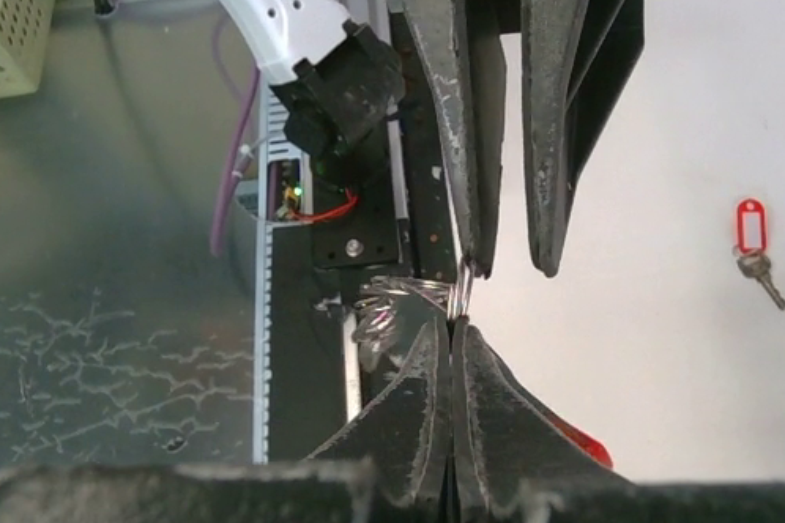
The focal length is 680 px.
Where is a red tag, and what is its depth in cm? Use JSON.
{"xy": [751, 219], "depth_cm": 56.0}
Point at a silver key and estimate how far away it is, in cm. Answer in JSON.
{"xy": [755, 267], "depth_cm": 54.7}
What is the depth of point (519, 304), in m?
0.546
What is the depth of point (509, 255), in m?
0.566
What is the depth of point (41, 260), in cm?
57.1
